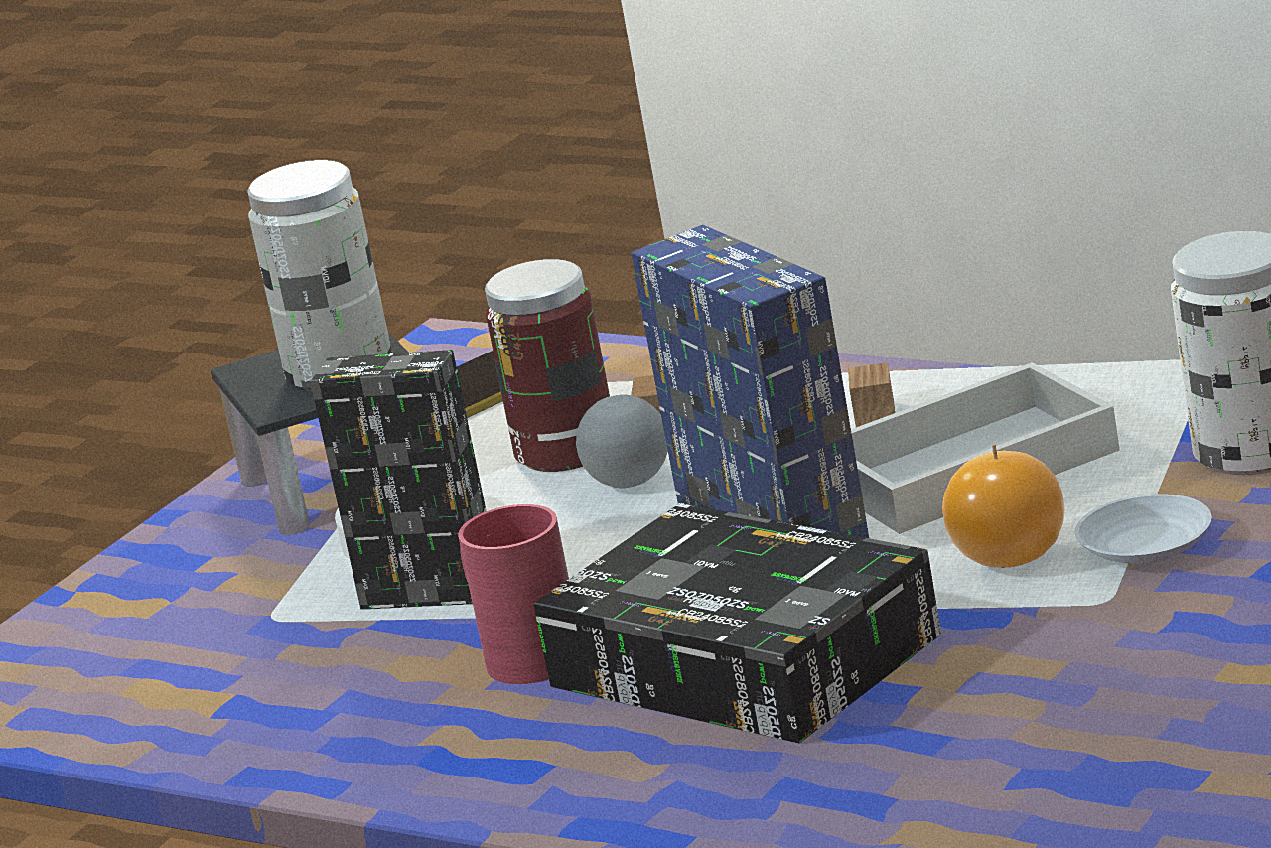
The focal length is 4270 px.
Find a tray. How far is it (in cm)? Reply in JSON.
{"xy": [965, 430], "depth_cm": 304.2}
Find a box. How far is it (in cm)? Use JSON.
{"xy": [400, 474], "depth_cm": 290.1}
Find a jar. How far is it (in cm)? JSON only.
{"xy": [545, 358], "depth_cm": 307.0}
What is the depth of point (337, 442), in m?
2.902
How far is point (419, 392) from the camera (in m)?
2.870
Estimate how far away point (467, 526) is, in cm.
281.0
